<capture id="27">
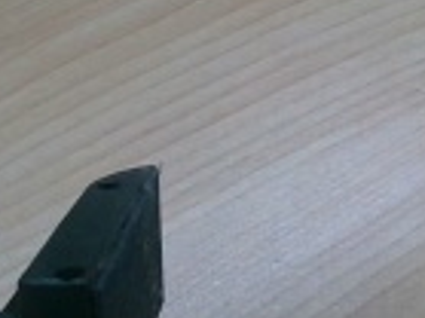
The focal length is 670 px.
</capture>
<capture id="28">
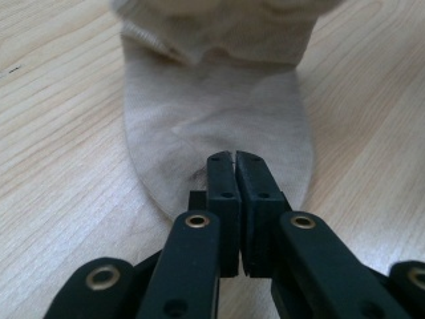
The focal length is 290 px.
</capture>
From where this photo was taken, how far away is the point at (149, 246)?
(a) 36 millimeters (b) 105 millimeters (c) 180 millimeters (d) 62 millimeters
b
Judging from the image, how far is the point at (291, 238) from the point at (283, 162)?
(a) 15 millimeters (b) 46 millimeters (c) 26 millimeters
b
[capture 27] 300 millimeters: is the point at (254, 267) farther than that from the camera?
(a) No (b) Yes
a
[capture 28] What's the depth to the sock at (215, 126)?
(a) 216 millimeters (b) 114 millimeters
b
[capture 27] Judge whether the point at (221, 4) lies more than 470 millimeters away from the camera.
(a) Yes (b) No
b
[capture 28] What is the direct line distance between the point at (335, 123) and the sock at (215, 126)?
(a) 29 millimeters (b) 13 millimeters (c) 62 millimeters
c
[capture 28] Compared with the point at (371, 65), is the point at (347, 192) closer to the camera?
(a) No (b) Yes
b
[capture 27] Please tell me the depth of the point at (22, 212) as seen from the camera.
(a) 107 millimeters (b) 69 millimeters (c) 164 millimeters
c
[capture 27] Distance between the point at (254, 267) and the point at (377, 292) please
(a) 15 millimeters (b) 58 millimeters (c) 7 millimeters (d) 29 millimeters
d
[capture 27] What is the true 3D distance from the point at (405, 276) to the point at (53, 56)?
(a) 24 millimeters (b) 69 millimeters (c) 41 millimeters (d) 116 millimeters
d
